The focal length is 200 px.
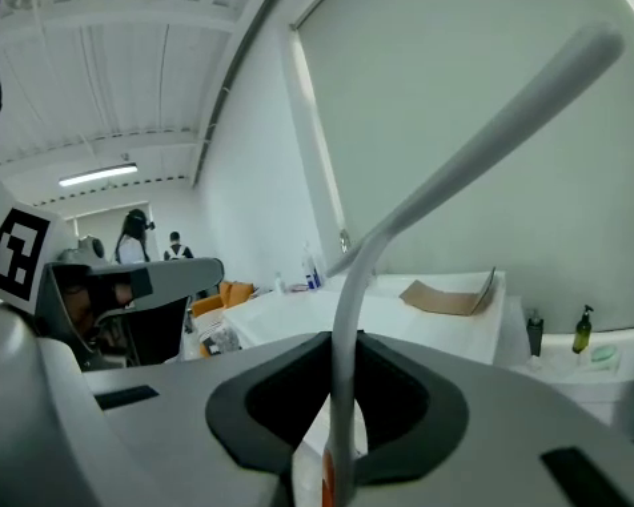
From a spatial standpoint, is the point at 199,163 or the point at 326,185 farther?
the point at 199,163

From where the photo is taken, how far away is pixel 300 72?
971 mm

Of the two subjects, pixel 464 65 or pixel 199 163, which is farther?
pixel 199 163

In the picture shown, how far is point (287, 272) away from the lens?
1.401 meters

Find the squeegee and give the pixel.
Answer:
(476, 147)

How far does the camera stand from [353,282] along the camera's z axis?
4.13 inches

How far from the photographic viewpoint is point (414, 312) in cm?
50.6

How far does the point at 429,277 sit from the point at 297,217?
76.7cm

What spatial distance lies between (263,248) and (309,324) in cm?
109.2

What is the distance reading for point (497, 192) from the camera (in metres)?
0.483

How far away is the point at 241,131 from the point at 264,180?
0.625m

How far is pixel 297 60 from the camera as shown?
96.0 centimetres

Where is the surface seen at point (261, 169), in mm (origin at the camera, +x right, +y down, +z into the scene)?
(-402, -582, 1338)

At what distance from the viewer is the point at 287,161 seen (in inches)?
42.26

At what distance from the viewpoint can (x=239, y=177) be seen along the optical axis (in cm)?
174.1

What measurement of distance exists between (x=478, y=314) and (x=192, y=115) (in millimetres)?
3230

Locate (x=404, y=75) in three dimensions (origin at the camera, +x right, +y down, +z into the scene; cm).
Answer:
(33.5, -71.8, 57.5)

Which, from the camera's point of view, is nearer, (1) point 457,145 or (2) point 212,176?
(1) point 457,145
